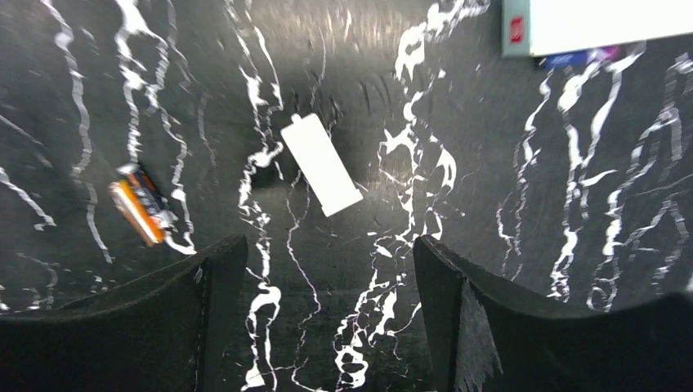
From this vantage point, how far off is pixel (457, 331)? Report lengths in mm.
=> 93 millimeters.
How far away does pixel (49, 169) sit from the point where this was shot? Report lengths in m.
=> 0.20 meters.
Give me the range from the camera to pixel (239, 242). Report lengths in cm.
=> 14 centimeters.
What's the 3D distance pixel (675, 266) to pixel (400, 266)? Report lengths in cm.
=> 23 centimeters.
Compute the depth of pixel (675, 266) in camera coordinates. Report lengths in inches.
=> 11 inches.
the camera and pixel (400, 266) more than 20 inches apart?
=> Nope.
